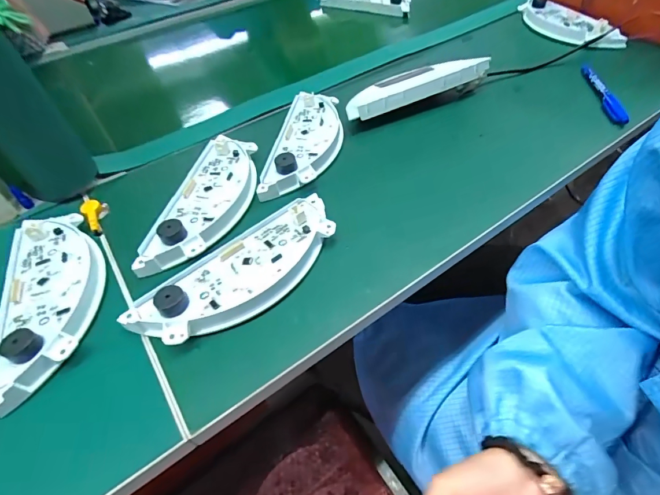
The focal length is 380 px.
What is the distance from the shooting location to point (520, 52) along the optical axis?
506 mm

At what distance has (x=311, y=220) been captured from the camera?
0.332m

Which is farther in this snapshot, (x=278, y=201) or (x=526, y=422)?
(x=278, y=201)

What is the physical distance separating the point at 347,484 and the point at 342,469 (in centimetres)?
2.2

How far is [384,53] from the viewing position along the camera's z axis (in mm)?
525

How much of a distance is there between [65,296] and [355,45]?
45.16 inches

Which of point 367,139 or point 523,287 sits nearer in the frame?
point 523,287

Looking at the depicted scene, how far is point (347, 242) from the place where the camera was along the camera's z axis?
1.456 feet

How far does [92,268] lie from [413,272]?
1.104 feet

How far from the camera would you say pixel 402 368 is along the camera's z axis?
1.465 ft

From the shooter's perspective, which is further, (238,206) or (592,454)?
(238,206)

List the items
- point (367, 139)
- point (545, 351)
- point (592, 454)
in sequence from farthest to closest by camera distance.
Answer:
point (367, 139) → point (545, 351) → point (592, 454)

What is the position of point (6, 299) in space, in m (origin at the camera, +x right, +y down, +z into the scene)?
(-0.245, 0.039, 0.315)

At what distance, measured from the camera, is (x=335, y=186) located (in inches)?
16.06

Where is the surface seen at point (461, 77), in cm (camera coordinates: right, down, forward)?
(15.6, -20.0, 43.8)

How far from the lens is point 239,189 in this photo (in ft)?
1.215

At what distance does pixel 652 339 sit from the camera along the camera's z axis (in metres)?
0.281

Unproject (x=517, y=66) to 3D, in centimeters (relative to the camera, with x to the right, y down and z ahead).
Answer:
(25.0, -24.1, 48.8)

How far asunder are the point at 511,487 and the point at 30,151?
0.488 metres

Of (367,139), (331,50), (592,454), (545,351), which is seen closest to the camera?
(592,454)

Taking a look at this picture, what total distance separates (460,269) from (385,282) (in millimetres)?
108

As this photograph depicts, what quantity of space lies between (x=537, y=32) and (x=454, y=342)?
490mm

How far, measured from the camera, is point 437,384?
16.25 inches
